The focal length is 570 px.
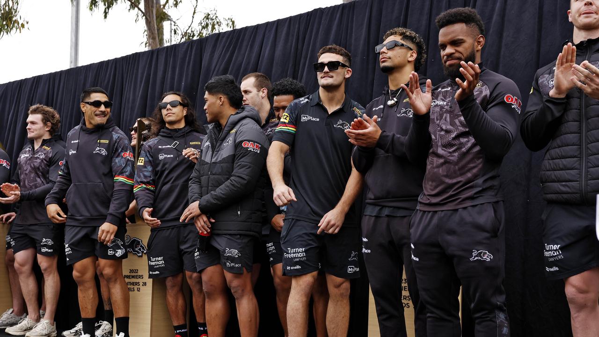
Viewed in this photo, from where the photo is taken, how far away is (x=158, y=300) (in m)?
4.19

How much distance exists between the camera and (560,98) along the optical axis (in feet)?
7.64

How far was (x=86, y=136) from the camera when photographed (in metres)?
4.54

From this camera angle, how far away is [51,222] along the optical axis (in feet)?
16.4

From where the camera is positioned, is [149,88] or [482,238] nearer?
[482,238]

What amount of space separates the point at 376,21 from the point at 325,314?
211cm

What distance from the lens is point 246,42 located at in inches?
203

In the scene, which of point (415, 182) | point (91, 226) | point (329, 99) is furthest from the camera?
point (91, 226)

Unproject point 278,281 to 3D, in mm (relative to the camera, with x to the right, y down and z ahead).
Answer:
(-137, 727, 3697)

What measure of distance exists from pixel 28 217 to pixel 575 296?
14.9 feet

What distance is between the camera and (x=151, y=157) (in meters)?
4.15

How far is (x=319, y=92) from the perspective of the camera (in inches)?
132

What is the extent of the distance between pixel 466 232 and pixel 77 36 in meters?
8.12

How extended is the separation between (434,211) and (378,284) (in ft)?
1.73

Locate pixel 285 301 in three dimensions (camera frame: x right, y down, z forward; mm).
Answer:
(-92, 855, 3703)

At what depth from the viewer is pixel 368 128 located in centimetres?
272

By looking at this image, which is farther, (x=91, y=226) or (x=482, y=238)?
(x=91, y=226)

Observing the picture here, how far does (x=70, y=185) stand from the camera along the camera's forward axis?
15.2 feet

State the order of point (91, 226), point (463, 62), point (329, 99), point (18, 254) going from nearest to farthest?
1. point (463, 62)
2. point (329, 99)
3. point (91, 226)
4. point (18, 254)

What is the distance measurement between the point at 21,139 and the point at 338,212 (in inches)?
206

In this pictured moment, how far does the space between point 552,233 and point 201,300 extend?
2.38 m

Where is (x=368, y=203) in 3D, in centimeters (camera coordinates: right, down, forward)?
(35, 18, 289)

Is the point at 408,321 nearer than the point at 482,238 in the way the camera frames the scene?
No
